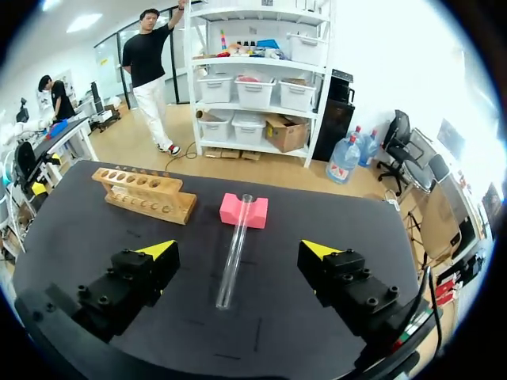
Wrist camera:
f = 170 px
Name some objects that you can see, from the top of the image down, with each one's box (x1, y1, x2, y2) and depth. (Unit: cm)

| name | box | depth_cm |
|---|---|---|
| white metal shelf | [192, 57, 326, 74] | 105.6 |
| black mini fridge | [313, 70, 355, 162] | 126.5 |
| white storage bin | [198, 74, 233, 103] | 122.1 |
| white storage bin | [234, 78, 276, 109] | 114.9 |
| white storage bin | [280, 82, 316, 112] | 115.9 |
| white metal shelf | [196, 95, 318, 119] | 125.2 |
| white storage bin | [198, 110, 234, 142] | 156.0 |
| white storage bin | [232, 112, 266, 145] | 145.4 |
| cardboard box | [266, 114, 309, 153] | 138.4 |
| large plastic water bottle | [345, 125, 367, 150] | 144.7 |
| large plastic water bottle | [359, 130, 380, 167] | 148.0 |
| large plastic water bottle | [326, 135, 360, 184] | 126.0 |
| white metal shelf | [200, 137, 308, 158] | 157.6 |
| wooden test tube rack | [92, 168, 196, 225] | 32.0 |
| pink foam block | [219, 193, 269, 229] | 28.6 |
| glass test tube | [216, 194, 253, 310] | 21.4 |

